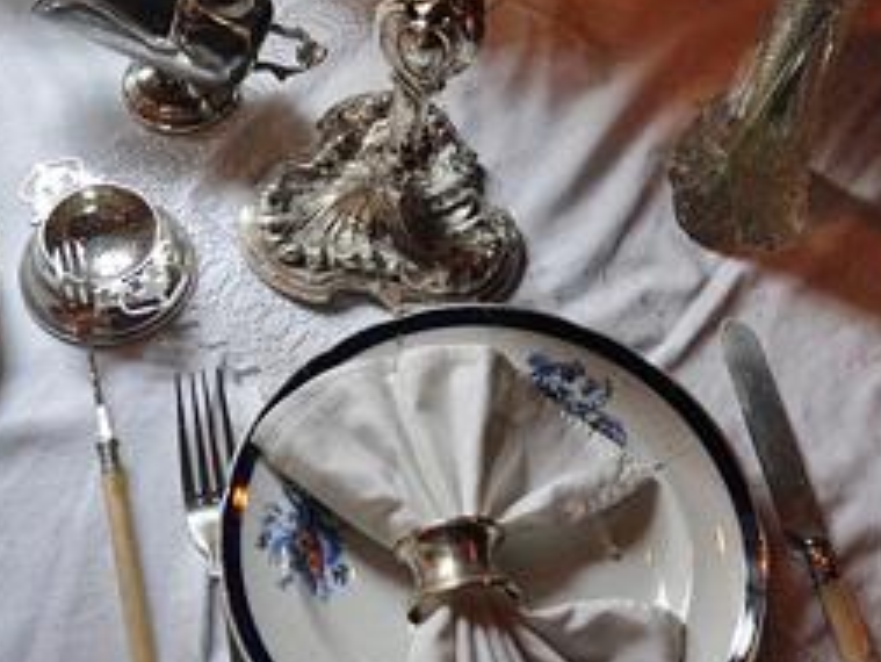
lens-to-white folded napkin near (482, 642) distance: 76.6 centimeters
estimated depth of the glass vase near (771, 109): 89.2 centimeters
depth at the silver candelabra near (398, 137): 89.7 centimeters
